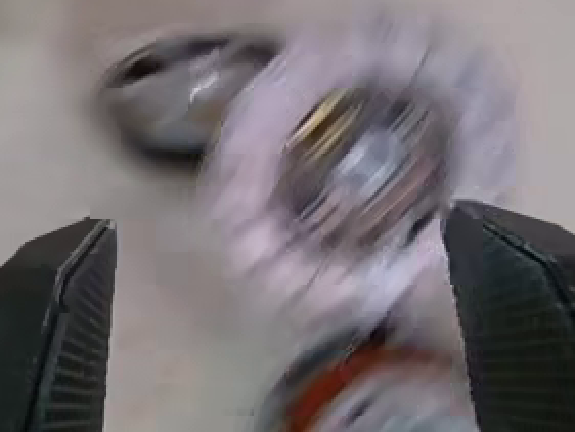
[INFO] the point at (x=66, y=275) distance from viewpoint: 0.078 meters
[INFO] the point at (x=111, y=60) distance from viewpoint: 0.341 meters
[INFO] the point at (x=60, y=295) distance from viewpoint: 0.075 meters
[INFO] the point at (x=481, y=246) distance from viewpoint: 0.098 meters
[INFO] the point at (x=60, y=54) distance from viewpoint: 0.337 meters
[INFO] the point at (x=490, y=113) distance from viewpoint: 0.253 meters
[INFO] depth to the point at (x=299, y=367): 0.246 meters
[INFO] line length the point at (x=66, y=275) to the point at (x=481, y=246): 0.048 meters
